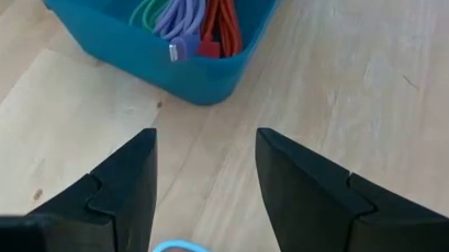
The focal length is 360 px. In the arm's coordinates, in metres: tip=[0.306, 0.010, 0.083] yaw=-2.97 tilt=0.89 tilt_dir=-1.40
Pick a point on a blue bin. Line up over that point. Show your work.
Blue bin: pixel (146, 8)
Spot straight below the gripper: (192, 204)
Offset right in the image ≈ -0.028 m
Offset up in the image ≈ 0.125 m
Image right, in the arm's axes = (cos(yaw), sin(yaw)) = (cos(-2.97), sin(-2.97)) = (-0.985, -0.171)
Image up, in the arm's axes = (-sin(yaw), cos(yaw)) = (0.171, -0.985)
Move = offset right × image right + offset up × image up = -0.028 × (-0.985, -0.171) + 0.125 × (0.171, -0.985) = (0.049, -0.118) m
New position = tip + move = (0.306, 0.010) + (0.049, -0.118) = (0.355, -0.108) m
Length of the move = √(0.049² + (-0.118)²) = 0.128 m
Lined up before the move (within 0.02 m)? 0.128 ≥ 0.02, so no
